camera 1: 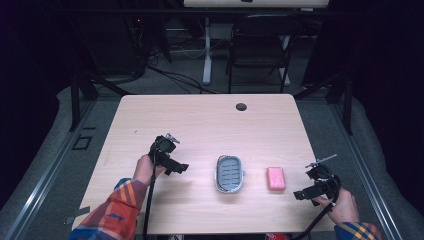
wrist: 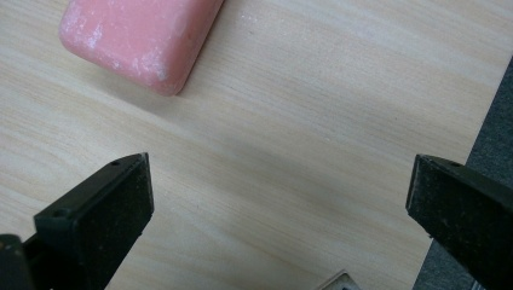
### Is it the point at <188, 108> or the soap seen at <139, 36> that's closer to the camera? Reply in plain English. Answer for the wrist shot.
The soap seen at <139, 36> is closest.

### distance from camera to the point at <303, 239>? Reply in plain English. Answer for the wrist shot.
13.2 centimeters from the camera.

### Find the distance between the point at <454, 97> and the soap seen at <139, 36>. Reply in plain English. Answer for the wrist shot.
About 14.8 centimeters apart.

